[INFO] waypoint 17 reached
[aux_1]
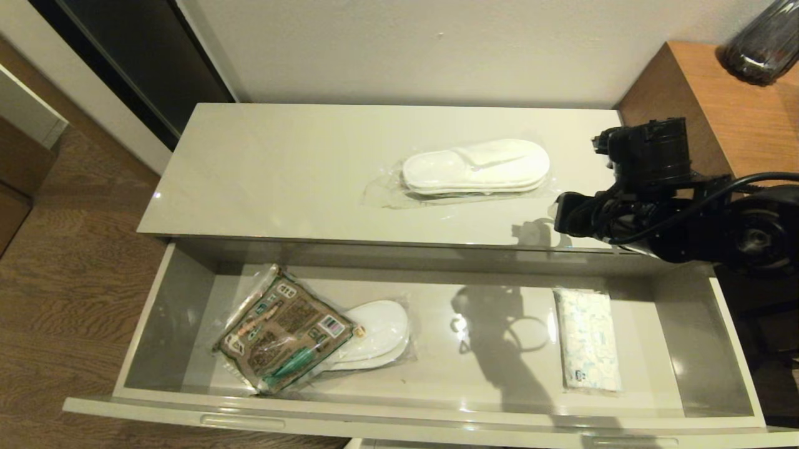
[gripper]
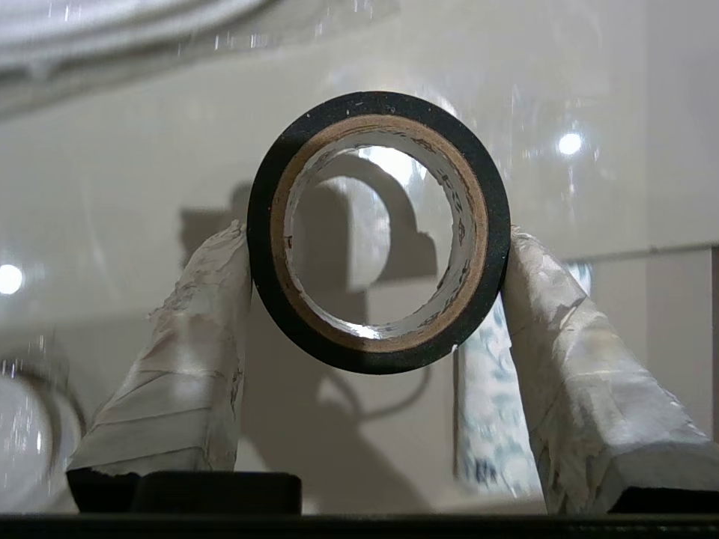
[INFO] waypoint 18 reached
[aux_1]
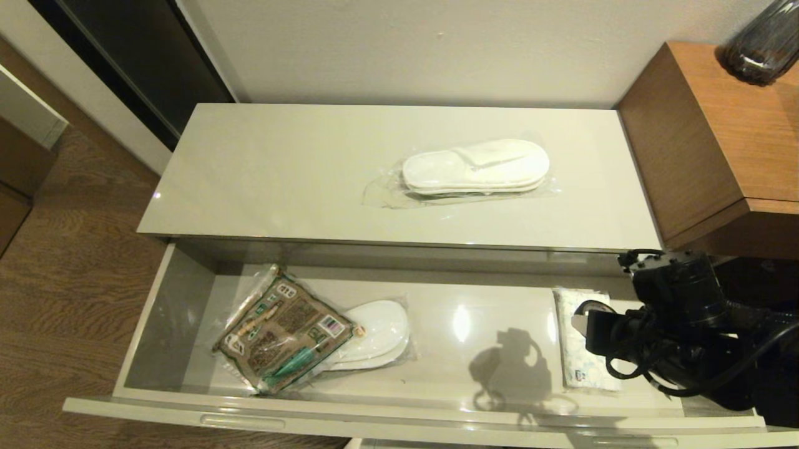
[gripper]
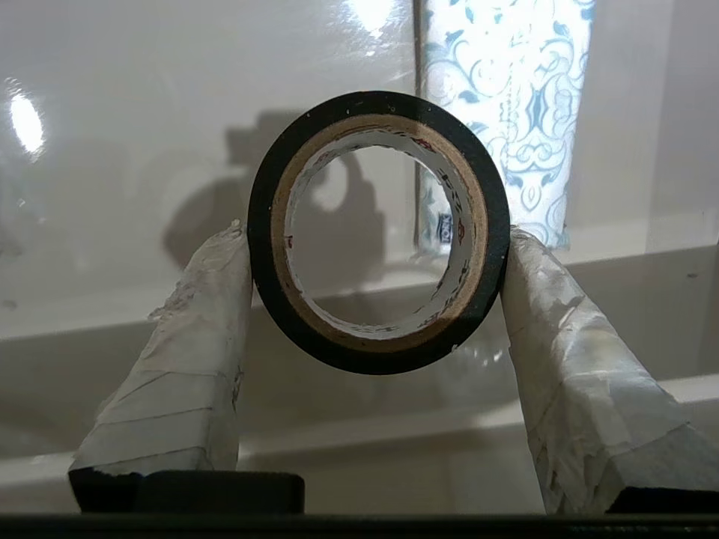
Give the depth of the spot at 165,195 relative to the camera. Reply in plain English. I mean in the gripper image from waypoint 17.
Close to 0.376 m.
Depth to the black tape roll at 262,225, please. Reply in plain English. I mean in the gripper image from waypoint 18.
The black tape roll at 262,225 sits about 0.131 m away.
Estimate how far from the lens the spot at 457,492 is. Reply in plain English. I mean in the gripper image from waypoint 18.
The spot at 457,492 sits about 0.219 m away.
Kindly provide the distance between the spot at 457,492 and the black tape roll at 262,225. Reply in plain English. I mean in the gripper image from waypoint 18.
Somewhere around 0.160 m.
